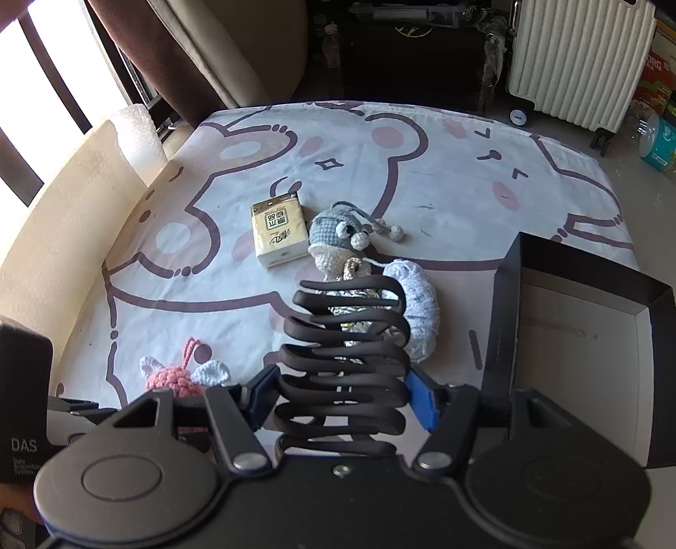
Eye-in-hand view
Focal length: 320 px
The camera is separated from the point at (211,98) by 48.4 centimeters.
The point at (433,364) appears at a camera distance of 24.7 centimeters.
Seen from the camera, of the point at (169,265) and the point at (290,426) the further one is the point at (169,265).
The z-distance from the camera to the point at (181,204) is 39.8 centimeters.
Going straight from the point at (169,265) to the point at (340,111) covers 33.0 centimeters.
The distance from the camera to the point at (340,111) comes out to 44.2 centimeters.
